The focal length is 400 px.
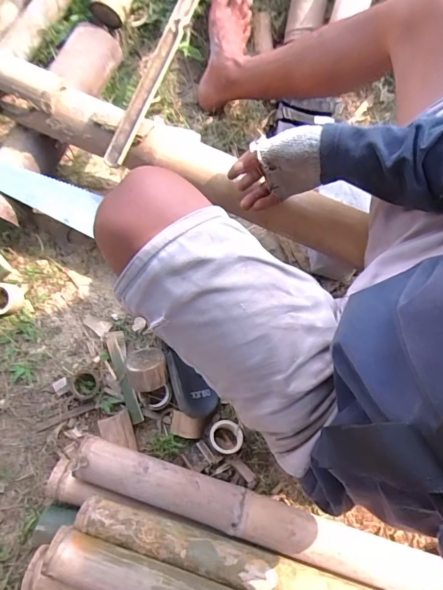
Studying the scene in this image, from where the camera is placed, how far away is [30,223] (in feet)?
2.653

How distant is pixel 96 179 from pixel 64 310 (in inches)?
11.06

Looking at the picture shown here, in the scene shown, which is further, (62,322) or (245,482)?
(62,322)

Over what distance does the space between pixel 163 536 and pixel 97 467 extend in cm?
15.0

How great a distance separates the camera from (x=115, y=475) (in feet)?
2.053

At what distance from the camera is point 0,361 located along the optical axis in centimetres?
76.1

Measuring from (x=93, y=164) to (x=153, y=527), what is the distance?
27.77 inches

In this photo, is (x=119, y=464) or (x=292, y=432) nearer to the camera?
(x=292, y=432)

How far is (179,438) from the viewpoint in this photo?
0.731 m

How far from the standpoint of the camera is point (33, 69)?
70.2 cm

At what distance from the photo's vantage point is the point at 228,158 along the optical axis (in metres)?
0.686

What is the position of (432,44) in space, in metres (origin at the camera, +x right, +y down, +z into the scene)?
(0.268, -0.320, 0.536)

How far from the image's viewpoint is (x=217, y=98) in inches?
32.86

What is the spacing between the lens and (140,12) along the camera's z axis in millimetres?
934

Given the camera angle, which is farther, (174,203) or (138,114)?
(138,114)

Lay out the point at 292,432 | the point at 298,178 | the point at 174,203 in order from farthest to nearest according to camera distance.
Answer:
the point at 298,178 → the point at 292,432 → the point at 174,203

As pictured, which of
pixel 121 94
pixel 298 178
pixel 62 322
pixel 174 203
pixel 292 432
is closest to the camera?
pixel 174 203

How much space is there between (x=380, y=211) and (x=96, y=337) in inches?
21.75

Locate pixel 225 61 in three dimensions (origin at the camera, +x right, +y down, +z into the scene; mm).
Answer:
(6, -461, 813)

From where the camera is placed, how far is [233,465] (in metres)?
0.721

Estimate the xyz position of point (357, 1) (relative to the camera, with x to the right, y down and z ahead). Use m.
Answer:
(0.276, -0.595, 0.851)

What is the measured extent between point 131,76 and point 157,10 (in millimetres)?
154

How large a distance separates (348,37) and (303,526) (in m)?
0.753
